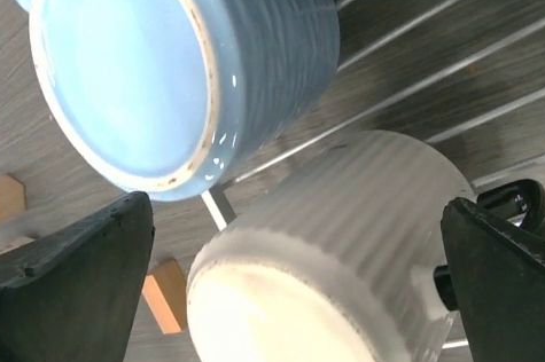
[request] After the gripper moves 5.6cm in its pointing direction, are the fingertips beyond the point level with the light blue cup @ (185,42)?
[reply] yes
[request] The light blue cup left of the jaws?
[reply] yes
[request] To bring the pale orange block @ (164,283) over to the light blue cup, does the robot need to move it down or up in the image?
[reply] up
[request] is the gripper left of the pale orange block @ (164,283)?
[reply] no
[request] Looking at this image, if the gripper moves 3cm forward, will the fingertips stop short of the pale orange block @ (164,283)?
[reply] yes
